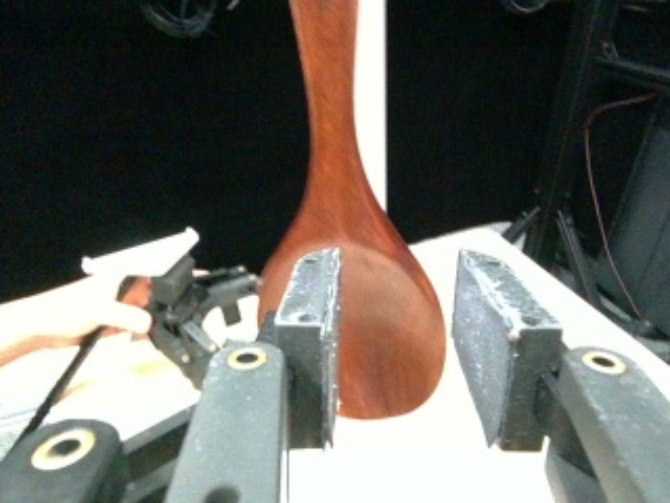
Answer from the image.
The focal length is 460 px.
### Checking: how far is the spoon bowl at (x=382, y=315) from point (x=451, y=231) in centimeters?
133 centimeters

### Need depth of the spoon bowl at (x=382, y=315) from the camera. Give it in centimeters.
16 centimeters

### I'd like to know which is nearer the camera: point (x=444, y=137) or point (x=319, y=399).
point (x=319, y=399)

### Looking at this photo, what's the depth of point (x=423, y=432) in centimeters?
40 centimeters

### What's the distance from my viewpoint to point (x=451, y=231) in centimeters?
143 centimeters

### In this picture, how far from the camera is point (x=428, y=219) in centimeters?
137 centimeters

